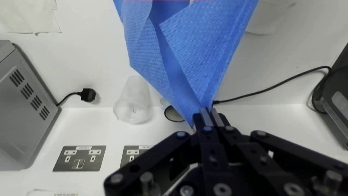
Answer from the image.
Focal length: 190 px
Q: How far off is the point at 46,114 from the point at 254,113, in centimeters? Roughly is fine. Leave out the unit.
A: 73
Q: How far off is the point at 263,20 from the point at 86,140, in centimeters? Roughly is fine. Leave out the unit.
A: 65
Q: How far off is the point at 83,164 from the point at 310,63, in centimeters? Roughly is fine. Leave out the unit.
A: 76
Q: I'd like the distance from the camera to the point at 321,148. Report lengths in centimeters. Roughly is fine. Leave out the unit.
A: 59
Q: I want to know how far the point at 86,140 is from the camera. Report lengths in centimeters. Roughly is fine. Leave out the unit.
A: 63
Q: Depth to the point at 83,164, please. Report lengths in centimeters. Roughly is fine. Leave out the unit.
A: 57
